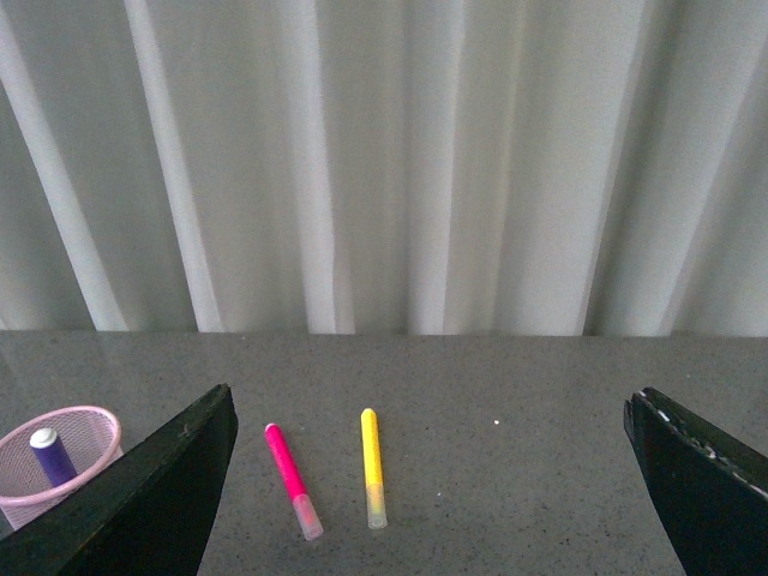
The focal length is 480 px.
To line the gripper up with the pink pen, it needs to move 9.0 centimeters to the left.
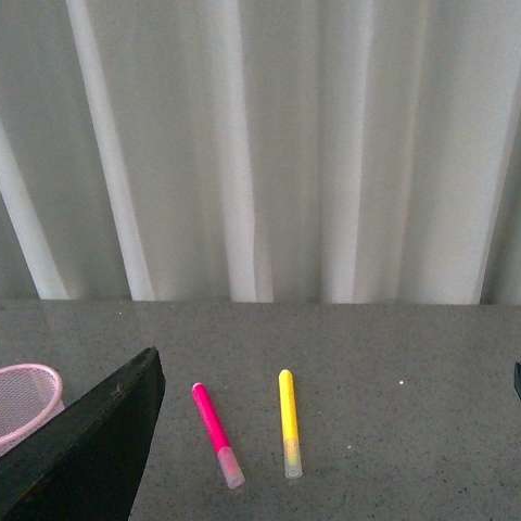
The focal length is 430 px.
To line the gripper up with the yellow marker, it needs to move 1.7 centimeters to the left.
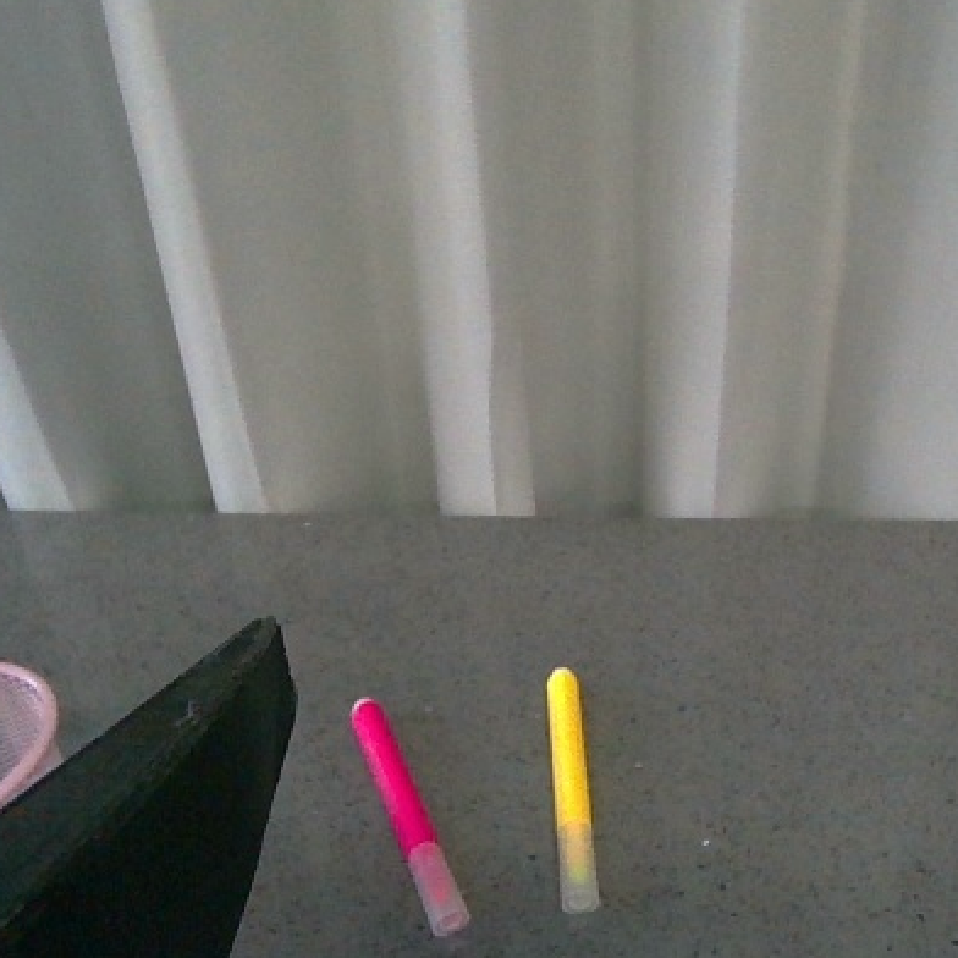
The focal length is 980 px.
To line the gripper up with the pink pen, it needs to move 9.0 centimeters to the left.
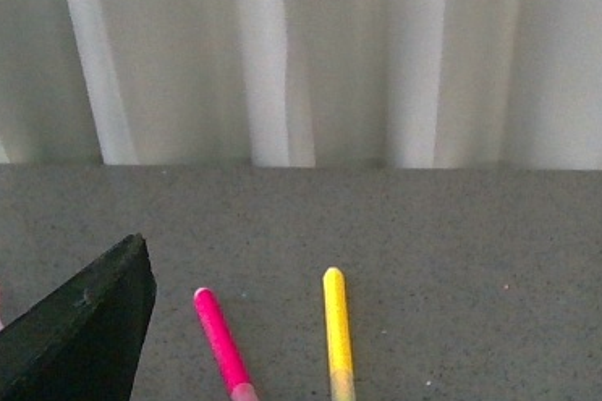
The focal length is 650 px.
To line the gripper up with the yellow marker, it needs to move 1.7 centimeters to the left.
